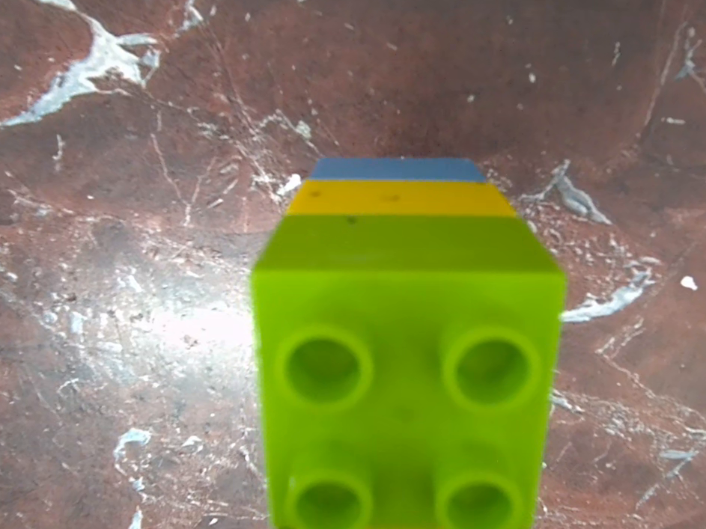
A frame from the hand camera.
- pixel 68,524 depth: 199 millimeters
- camera-to-pixel 19,31 distance: 138 millimeters
- pixel 576,337 camera distance: 158 millimeters
- farther from camera (pixel 141,1 vs pixel 572,434): Pixel 572,434
- larger camera distance pixel 104,460 or pixel 169,257: Pixel 104,460
